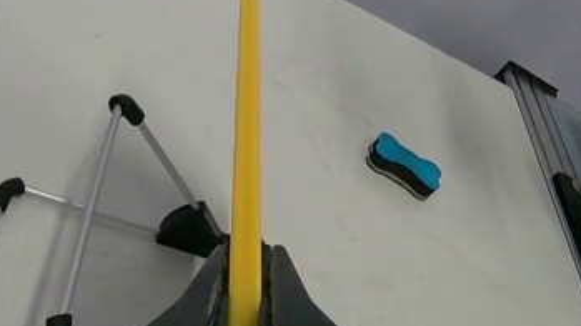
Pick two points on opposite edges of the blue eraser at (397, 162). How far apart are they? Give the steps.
Real span ~ 7.5 cm
Edge pixels: (370, 144), (437, 189)
Span in pixels = sqrt((437 - 370)**2 + (189 - 144)**2) = 81 px
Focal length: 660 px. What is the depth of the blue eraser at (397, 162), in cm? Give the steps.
Depth = focal length * real span / span in pixels = 660 * 7.5 / 81 = 61.1 cm
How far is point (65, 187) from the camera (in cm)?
42.9
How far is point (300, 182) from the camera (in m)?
0.55
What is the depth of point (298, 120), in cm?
60.6
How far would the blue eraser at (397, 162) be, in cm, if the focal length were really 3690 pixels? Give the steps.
Depth = focal length * real span / span in pixels = 3690 * 7.5 / 81 = 341.7 cm
